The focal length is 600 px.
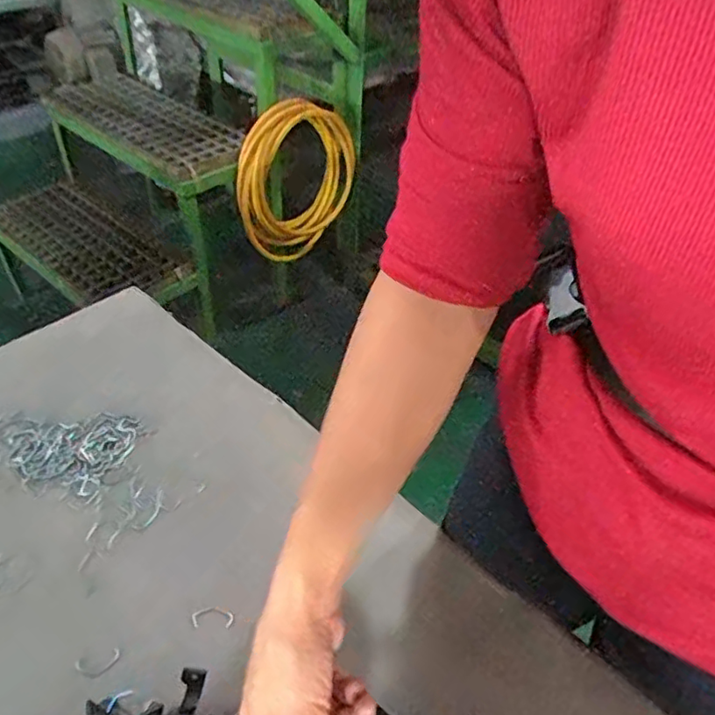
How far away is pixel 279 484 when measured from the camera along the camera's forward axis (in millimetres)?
618

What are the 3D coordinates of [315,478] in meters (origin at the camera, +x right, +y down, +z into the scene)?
(-0.024, 0.071, 0.353)

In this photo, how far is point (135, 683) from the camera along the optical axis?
471mm

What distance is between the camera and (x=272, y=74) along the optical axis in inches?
57.64

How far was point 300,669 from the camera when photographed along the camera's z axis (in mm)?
318

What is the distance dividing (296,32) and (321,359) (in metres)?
0.99

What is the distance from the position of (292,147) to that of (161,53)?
1.12 metres

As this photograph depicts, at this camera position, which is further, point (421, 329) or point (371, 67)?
point (371, 67)

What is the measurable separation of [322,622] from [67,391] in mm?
524

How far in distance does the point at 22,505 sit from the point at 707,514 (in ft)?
1.91

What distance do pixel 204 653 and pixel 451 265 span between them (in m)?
0.37

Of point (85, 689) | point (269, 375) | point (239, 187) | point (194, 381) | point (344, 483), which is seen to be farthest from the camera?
point (269, 375)

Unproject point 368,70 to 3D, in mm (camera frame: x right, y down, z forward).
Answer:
(30, -796, 1677)

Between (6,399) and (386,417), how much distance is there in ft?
1.94

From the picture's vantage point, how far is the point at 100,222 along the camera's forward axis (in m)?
1.87

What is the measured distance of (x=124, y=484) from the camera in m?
0.61

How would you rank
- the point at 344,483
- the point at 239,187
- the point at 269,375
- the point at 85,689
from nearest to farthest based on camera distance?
the point at 344,483 < the point at 85,689 < the point at 239,187 < the point at 269,375

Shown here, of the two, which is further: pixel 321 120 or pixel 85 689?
pixel 321 120

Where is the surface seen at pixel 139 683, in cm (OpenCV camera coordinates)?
(-17.0, 25.4, 47.2)

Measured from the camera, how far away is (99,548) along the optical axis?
1.851ft

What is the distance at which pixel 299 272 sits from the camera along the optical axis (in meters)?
1.92

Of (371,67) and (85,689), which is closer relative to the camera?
(85,689)

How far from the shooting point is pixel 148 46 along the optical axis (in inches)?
95.16
